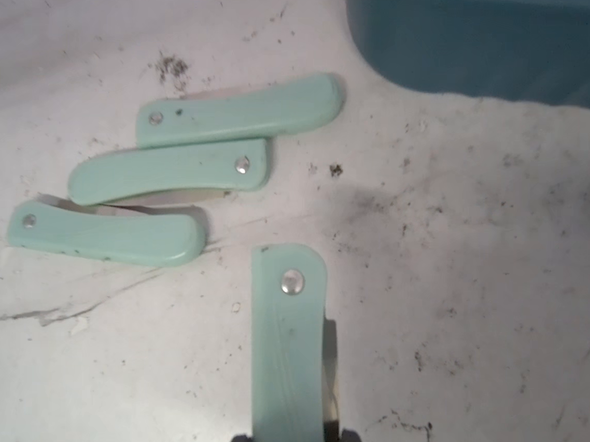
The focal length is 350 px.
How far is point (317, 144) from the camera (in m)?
0.161
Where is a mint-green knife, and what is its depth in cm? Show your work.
Pixel: (292, 107)
Edges: (136, 132), (342, 97)
Size in the image = sqrt((342 - 136)^2 + (132 - 97)^2) = 209 px
Physical size: about 9.8 cm
Depth = focal length * physical size / size in the image = 350 * 9.8 / 209 = 16.4 cm
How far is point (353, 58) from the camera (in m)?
0.165
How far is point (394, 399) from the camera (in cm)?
13.9
